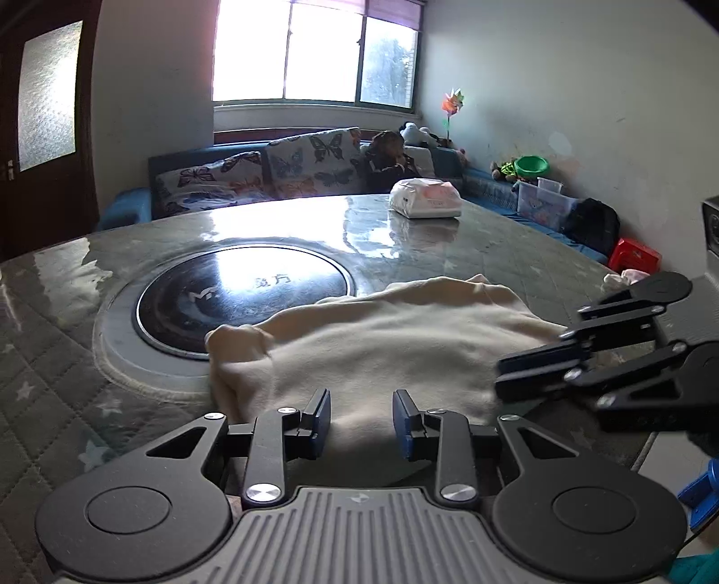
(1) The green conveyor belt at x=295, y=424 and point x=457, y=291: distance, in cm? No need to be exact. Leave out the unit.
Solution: no green conveyor belt in view
(2) For the log: distance between point x=207, y=453 and point x=602, y=144, in cm? No need to be exact. Leave out the unit.
Solution: 249
(3) Give the pixel coordinates of a cream garment.
Solution: x=382, y=351
